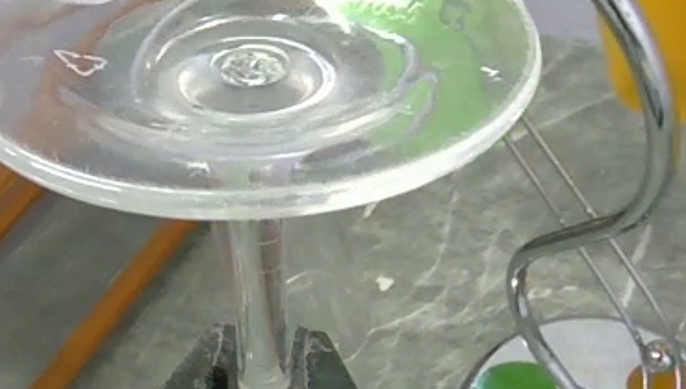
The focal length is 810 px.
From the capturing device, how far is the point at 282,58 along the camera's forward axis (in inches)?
4.01

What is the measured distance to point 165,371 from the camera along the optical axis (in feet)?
1.767

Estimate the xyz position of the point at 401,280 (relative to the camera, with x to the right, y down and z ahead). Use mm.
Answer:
(38, 58, 539)

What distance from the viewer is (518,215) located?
55.3cm

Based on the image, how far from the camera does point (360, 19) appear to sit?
106 mm

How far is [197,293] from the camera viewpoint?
0.581 metres

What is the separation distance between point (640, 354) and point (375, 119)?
380 mm

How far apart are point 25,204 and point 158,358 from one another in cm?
22.7

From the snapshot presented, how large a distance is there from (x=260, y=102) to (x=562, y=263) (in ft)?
1.464

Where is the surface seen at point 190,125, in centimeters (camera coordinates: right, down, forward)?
(-1.8, -0.8, 9.5)

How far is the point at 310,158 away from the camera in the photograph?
0.307 ft

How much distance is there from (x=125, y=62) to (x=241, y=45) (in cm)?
1.5

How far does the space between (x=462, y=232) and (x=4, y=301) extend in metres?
0.361

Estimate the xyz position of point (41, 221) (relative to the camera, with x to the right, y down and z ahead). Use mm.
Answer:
(-259, 23, 677)

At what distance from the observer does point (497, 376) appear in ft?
1.488

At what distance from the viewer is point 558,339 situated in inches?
17.99

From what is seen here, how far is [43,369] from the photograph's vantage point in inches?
21.26
